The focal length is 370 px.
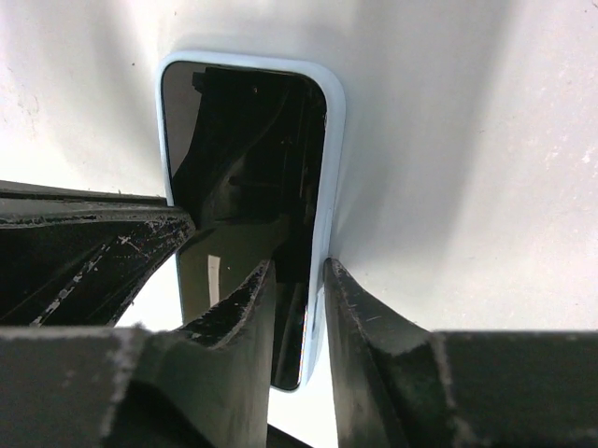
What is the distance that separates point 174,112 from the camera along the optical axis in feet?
0.474

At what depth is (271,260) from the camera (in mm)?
143

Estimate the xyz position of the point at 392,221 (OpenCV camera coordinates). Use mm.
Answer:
(35, 0, 135)

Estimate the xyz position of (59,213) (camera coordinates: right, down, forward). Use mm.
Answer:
(-76, -2, 116)

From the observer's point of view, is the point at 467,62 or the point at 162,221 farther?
the point at 162,221

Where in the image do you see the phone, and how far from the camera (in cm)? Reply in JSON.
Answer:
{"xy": [244, 159], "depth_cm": 14.1}

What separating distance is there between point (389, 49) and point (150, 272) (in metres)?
0.123

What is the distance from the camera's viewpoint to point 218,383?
0.168 ft

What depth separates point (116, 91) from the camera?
0.555 ft

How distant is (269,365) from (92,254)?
71 mm

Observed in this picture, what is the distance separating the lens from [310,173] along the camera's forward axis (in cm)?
13.2

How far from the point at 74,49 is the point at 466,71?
0.170 meters

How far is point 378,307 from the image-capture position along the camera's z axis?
0.302ft

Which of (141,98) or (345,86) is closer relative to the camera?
(345,86)

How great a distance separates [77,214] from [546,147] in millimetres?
148

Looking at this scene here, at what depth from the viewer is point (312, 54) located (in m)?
0.125

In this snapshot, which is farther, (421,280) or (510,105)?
(421,280)

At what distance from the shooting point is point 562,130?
0.335ft
